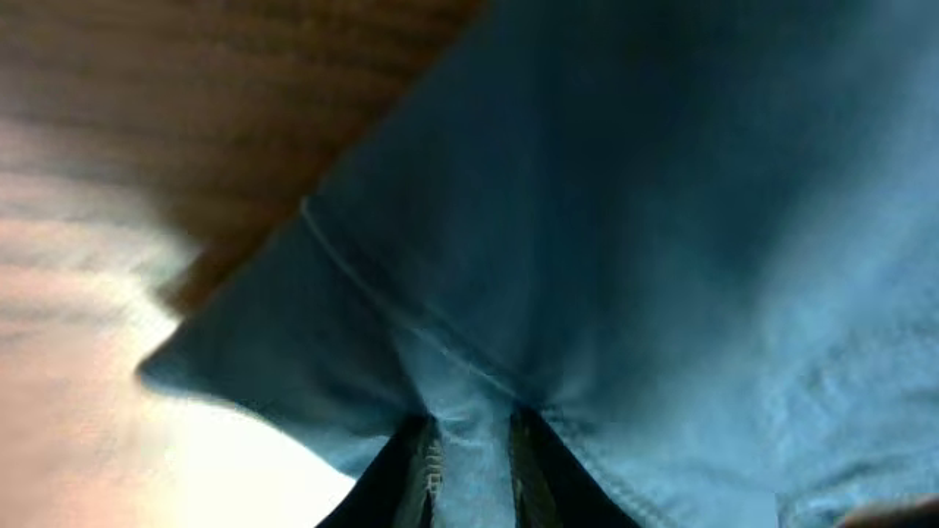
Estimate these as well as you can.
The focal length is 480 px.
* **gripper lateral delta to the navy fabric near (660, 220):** right: 3.9 cm
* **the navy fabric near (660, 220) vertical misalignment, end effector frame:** up: 3.8 cm
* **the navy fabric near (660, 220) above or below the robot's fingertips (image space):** above
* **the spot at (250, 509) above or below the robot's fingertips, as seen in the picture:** below
